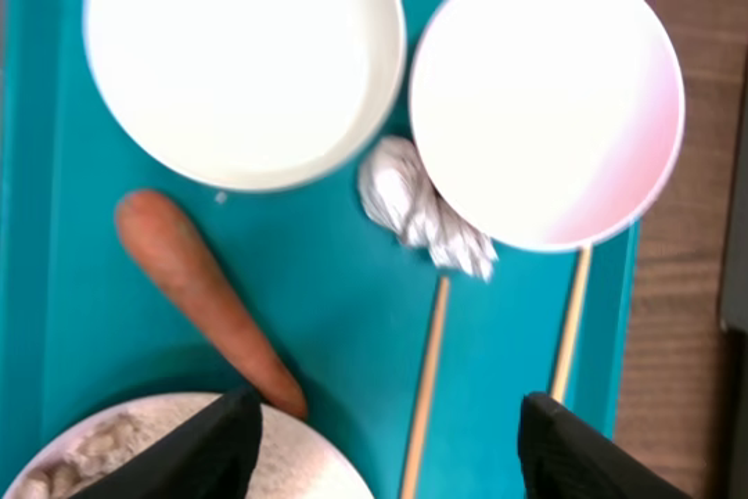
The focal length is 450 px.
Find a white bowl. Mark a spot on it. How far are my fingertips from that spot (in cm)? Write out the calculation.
Where the fingertips would meet: at (387, 409), depth ≈ 9.5 cm
White bowl: at (247, 83), depth ≈ 21.1 cm
Ahead = object depth − fingertip depth = 21.1 − 9.5 = 11.6 cm
Right of the fingertips ≈ -6.7 cm
Down from the fingertips ≈ -11.2 cm
Total distance = √(ahead² + right² + down²) = √(11.6² + (-6.7)² + (-11.2)²) = 17.5 cm
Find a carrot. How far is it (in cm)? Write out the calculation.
Pixel: (164, 244)
Opposite edges: (125, 197), (307, 408)
Size in the image = √((307 − 125)² + (408 − 197)²) = 279 px
Physical size ≈ 12.8 cm
Depth = focal length × physical size / size in the image = 450 × 12.8 / 279 = 20.6 cm
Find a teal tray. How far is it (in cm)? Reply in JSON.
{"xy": [96, 345], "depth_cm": 21.9}
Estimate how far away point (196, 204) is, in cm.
22.0
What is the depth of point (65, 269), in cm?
21.6
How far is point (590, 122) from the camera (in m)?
0.19
